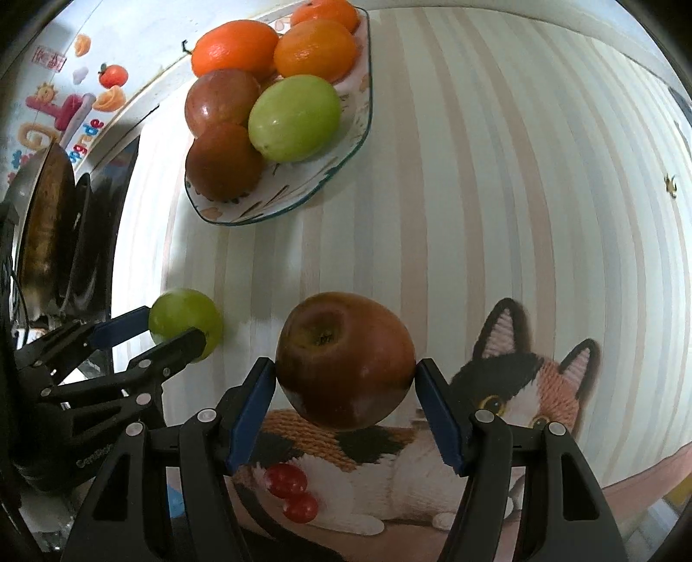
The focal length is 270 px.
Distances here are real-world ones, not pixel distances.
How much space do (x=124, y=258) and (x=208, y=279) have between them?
0.180m

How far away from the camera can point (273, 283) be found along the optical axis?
0.177 metres

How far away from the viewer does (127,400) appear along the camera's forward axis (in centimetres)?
7.5

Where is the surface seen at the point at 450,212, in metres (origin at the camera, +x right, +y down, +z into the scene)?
(0.062, -0.048, 0.144)

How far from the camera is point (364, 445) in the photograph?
0.494 ft

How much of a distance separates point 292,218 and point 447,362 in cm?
13.5

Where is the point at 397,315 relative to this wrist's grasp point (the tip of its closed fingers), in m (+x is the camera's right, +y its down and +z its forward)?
(0.029, -0.024, 0.022)

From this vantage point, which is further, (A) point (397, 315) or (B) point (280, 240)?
(B) point (280, 240)

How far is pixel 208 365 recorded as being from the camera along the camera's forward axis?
0.630 ft

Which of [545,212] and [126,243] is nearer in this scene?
[545,212]

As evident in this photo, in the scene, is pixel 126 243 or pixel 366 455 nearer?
pixel 366 455

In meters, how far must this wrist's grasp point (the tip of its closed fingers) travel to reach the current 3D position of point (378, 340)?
0.038

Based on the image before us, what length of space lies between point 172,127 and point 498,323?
0.403 m

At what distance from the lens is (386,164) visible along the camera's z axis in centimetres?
15.7

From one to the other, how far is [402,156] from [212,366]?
0.685 ft

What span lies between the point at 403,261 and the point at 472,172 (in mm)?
74

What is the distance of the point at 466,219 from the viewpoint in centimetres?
14.1

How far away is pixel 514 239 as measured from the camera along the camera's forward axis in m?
0.132

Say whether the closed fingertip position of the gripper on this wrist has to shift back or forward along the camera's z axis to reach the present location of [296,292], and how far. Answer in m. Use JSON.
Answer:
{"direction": "forward", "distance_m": 0.042}

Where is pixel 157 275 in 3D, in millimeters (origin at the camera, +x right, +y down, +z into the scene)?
(-188, -18, 221)

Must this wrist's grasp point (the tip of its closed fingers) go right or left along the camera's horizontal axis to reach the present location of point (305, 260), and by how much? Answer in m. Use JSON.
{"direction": "left", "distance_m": 0.026}

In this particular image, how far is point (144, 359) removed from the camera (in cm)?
10.3

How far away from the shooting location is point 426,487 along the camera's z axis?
13.6cm

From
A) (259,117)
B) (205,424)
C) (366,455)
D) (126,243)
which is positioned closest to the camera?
(205,424)

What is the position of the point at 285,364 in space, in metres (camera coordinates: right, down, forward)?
(-0.022, 0.027, 0.098)

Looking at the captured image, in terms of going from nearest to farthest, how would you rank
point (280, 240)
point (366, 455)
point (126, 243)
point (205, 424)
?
point (205, 424), point (366, 455), point (280, 240), point (126, 243)

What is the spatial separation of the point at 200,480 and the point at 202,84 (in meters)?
0.228
